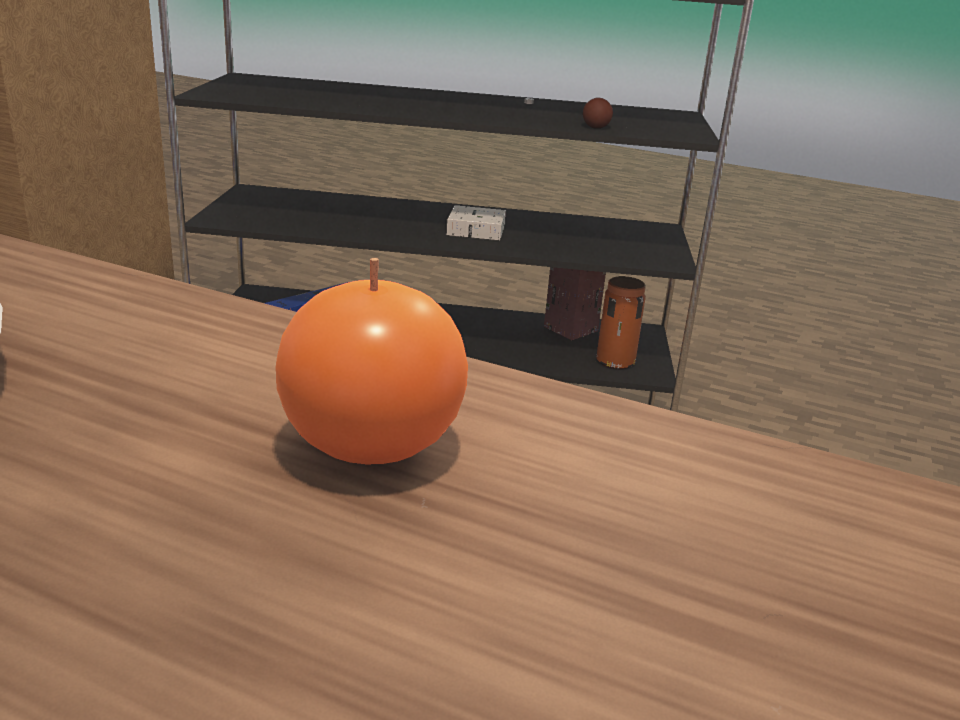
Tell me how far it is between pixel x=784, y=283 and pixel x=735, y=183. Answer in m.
1.30
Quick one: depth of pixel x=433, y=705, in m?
0.21
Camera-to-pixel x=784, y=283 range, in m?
3.01
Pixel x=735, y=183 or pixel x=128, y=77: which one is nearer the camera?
pixel x=128, y=77
